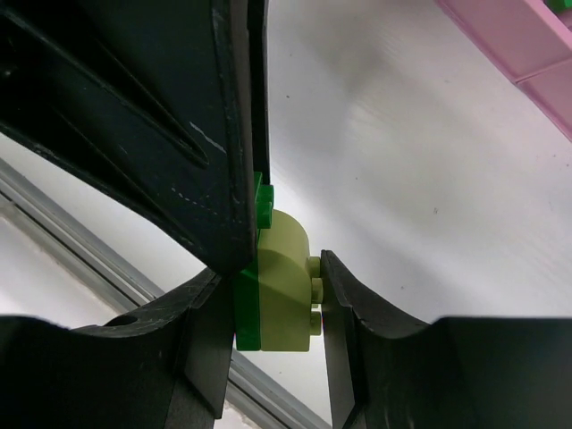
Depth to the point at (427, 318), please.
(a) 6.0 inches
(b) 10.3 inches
(b)
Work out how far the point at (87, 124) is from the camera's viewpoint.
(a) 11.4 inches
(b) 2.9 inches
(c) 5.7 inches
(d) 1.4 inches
(b)
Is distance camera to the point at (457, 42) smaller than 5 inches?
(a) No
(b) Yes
(a)
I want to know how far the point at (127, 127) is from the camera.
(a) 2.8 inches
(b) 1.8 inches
(a)
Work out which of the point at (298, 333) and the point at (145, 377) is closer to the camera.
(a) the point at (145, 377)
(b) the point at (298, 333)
(a)
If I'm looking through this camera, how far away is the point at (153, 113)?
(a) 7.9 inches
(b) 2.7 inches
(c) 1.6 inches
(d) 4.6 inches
(b)
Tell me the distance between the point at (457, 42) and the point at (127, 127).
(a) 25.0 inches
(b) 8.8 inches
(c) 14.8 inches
(b)
